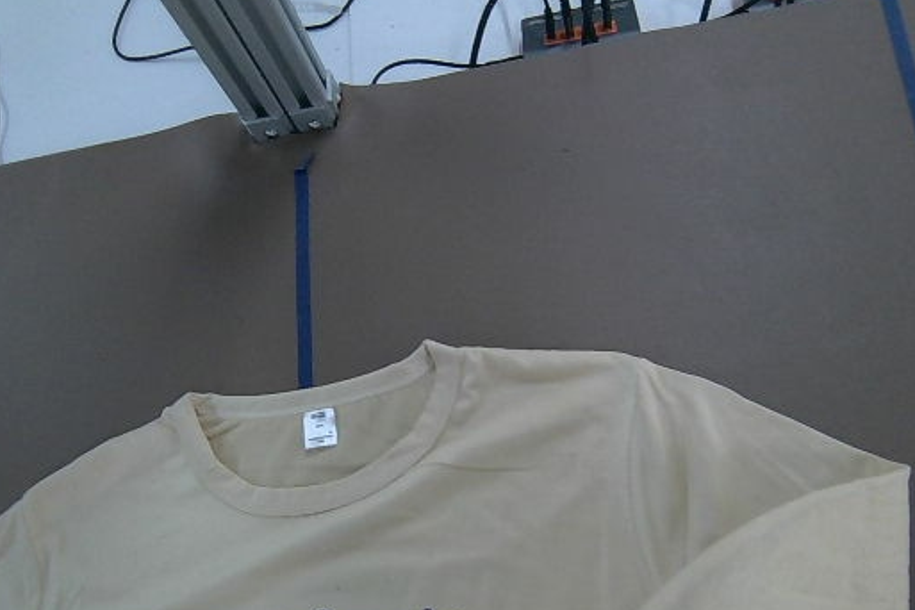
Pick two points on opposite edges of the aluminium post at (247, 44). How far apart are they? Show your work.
Real size ≈ 6.7 cm
Opposite edges: (210, 70), (294, 13)
Size in the image = sqrt((294 - 210)^2 + (70 - 13)^2) = 102 px
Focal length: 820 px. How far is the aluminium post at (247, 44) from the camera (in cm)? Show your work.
Distance = focal length * real size / size in the image = 820 * 6.7 / 102 = 53.9 cm
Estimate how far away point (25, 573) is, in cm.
54.0
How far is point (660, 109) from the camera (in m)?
0.542
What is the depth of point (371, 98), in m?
0.595
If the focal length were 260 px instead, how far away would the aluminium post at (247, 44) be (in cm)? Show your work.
Distance = focal length * real size / size in the image = 260 * 6.7 / 102 = 17.1 cm
